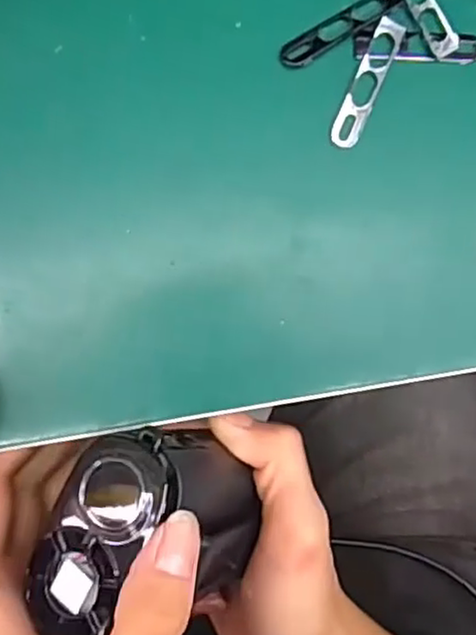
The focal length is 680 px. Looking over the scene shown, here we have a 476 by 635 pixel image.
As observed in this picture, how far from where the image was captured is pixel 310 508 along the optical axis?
23.9cm

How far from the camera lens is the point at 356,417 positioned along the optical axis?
0.413m

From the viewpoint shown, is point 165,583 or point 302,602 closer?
point 165,583

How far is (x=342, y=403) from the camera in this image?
415 millimetres

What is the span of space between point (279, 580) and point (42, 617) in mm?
80

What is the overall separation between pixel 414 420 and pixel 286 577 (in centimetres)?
19.6

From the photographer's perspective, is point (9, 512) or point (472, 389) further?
point (472, 389)

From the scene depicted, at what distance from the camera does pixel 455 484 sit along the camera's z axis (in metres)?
0.395

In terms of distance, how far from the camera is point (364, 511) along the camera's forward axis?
1.298 feet

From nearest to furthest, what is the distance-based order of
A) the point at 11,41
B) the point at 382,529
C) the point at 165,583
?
1. the point at 165,583
2. the point at 11,41
3. the point at 382,529

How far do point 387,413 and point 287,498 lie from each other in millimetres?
185

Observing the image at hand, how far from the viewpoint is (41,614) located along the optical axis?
21.3 cm

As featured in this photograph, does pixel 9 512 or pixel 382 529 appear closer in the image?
pixel 9 512

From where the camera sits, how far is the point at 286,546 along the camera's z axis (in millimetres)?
236

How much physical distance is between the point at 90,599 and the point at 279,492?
0.073 metres

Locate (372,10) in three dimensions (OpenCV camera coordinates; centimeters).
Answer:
(4.5, -10.1, 22.8)

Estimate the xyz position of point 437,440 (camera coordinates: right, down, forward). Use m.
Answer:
(0.122, 0.075, 0.403)

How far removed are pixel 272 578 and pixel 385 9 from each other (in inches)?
7.84

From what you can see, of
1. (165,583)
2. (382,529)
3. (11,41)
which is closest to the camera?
(165,583)

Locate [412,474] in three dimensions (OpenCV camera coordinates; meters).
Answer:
(0.104, 0.095, 0.396)

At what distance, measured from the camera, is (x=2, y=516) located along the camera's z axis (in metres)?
0.236

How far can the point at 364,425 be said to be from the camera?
0.410 meters

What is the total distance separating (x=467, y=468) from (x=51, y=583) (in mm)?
274
